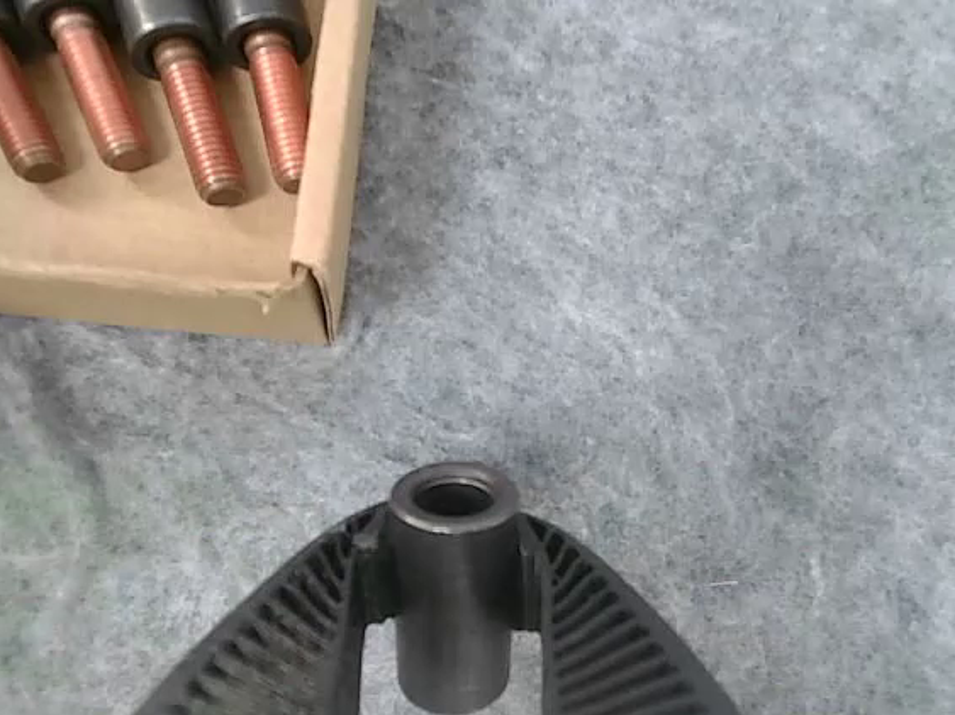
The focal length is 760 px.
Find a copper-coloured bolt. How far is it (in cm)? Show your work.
Location: (212, 160)
Edges: (172, 38), (228, 205)
Size in the image = √((228 − 172)² + (205 − 38)²) = 176 px
True size ≈ 3.6 cm
Depth = focal length × true size / size in the image = 760 × 3.6 / 176 = 15.5 cm
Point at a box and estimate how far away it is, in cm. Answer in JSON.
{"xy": [100, 244], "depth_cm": 16.0}
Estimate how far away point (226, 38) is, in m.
0.160
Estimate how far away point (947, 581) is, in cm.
15.8
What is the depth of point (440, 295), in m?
0.166
